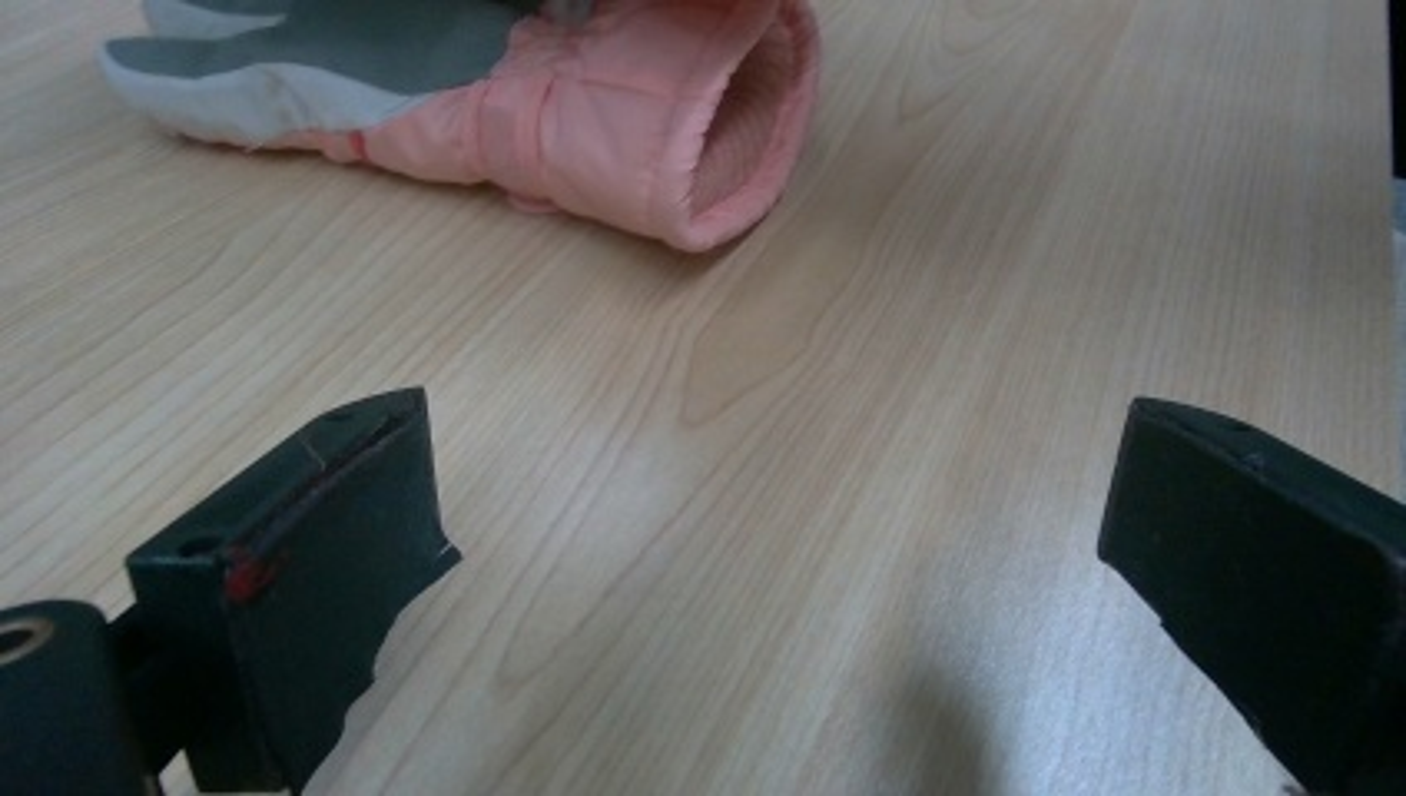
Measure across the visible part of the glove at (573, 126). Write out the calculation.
True span ≈ 17.4 cm
Edge pixels: (170, 126), (804, 126)
Apparent span = 804 − 170 = 634 px
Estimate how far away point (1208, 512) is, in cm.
7.5
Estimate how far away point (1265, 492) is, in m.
0.068
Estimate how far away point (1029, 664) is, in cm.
11.3
